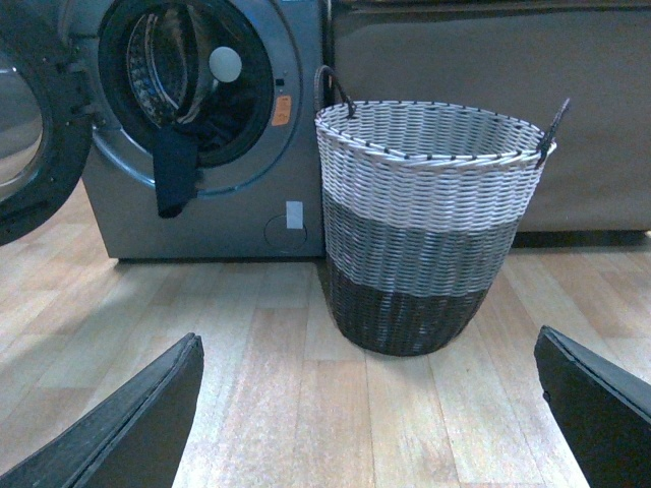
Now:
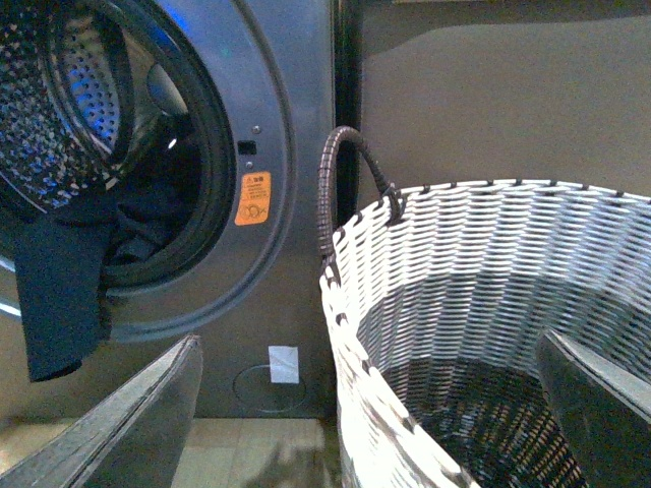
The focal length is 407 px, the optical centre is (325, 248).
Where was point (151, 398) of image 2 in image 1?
on the gripper
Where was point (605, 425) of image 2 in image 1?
on the gripper
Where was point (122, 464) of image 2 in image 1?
on the gripper
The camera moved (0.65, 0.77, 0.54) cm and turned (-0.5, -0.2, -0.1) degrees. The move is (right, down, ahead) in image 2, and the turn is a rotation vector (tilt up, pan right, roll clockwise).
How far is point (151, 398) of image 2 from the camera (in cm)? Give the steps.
Same point in image 1: it moves with the camera, so can't triangulate
Estimated depth ≈ 7.6 cm
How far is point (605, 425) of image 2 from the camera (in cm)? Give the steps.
Same point in image 1: it moves with the camera, so can't triangulate
Estimated depth ≈ 7.5 cm
